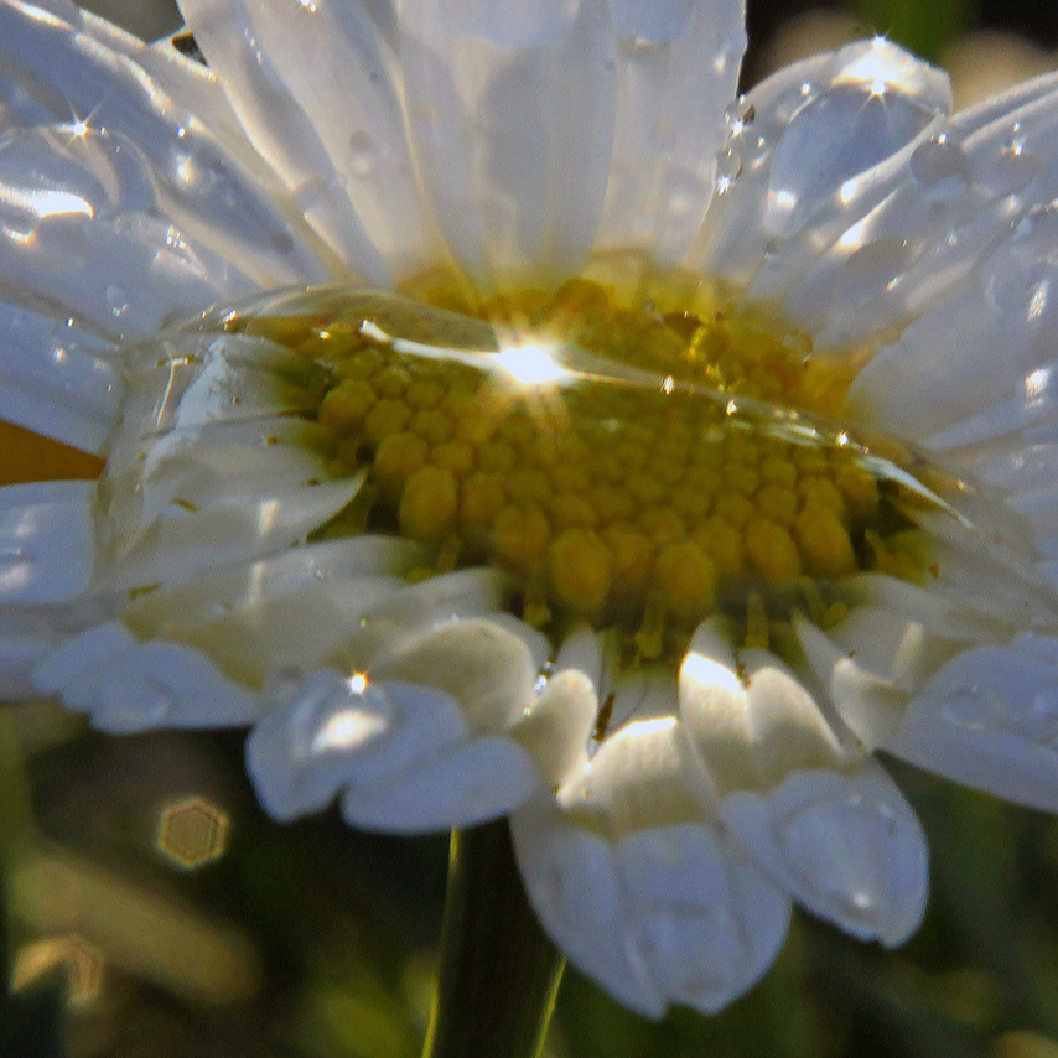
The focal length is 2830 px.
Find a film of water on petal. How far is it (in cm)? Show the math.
Location: (568, 445)
Edge pixels: (136, 354), (954, 520)
Size in the image = √((954 - 136)² + (520 - 354)²) = 835 px
True size ≈ 1.2 cm
Distance from the camera = focal length · true size / size in the image = 2830 · 1.2 / 835 = 4.1 cm
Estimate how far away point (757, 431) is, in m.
0.041
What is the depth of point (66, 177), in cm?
3.8
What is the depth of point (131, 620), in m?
0.035
